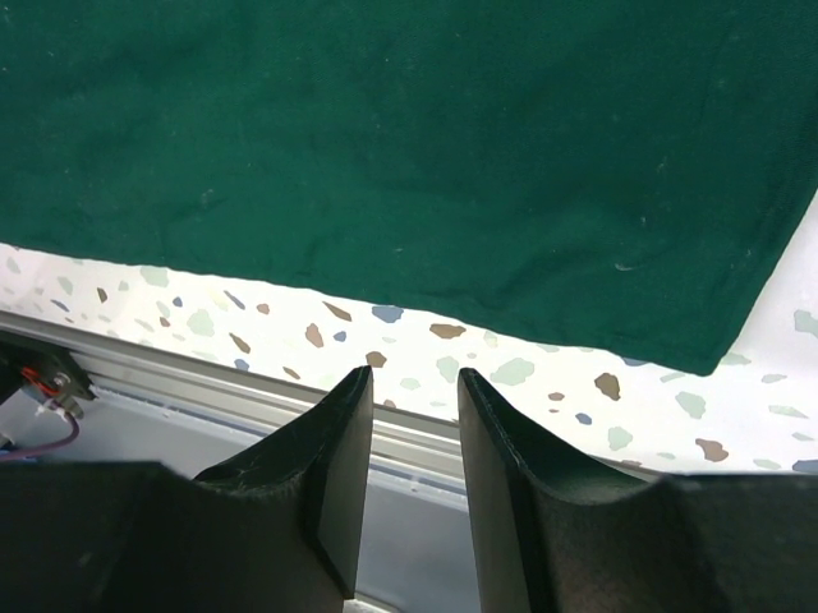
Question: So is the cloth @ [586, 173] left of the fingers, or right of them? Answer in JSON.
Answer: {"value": "right"}

